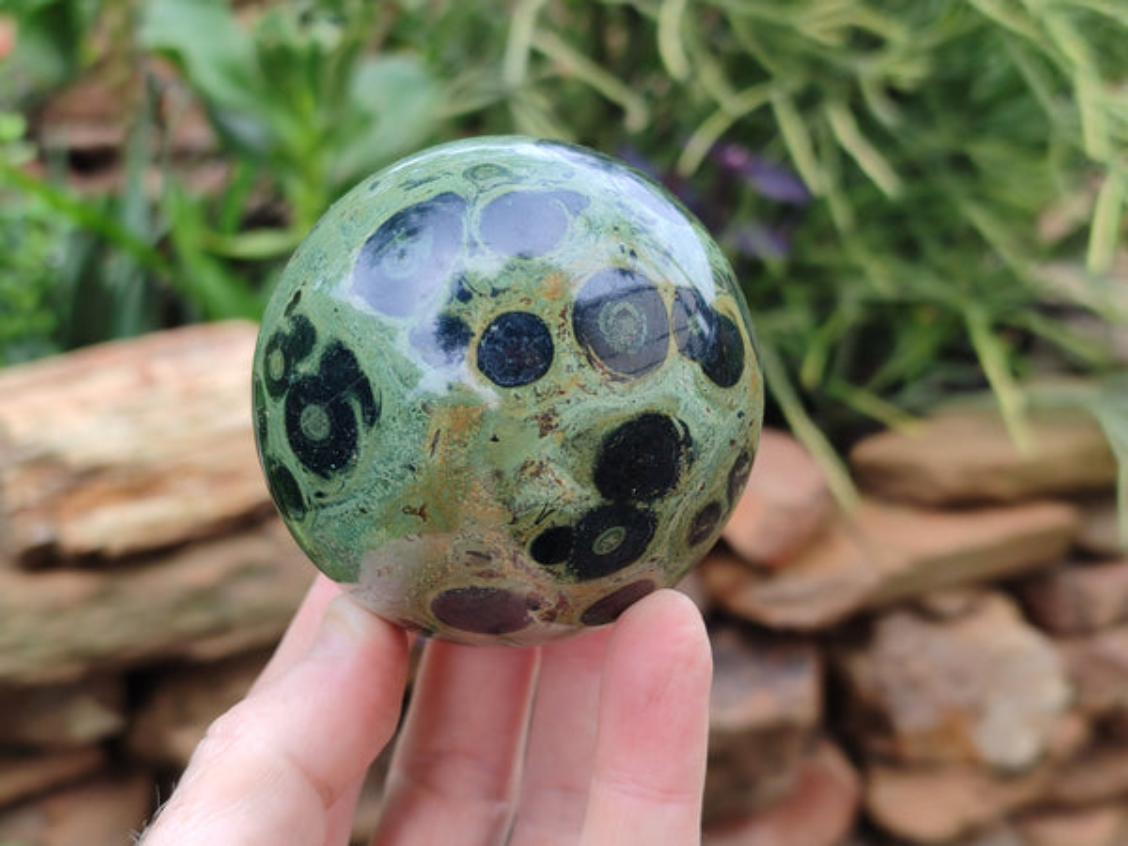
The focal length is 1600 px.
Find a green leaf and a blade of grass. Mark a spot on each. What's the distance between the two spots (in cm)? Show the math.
Green leaf: pixel (384, 115), depth ≈ 95.6 cm
Blade of grass: pixel (807, 427), depth ≈ 88.1 cm
Gap across the image ≈ 30.5 cm
Depth gap = 95.6 - 88.1 = 7.5 cm
Distance = sqrt(gap across the image^2 + depth gap^2) = sqrt(30.5^2 + 7.5^2) = 31.4 cm
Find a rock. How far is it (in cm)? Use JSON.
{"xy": [890, 561], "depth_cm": 87.4}
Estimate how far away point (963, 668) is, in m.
0.89
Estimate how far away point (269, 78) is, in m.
0.92
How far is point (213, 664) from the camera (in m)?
0.81
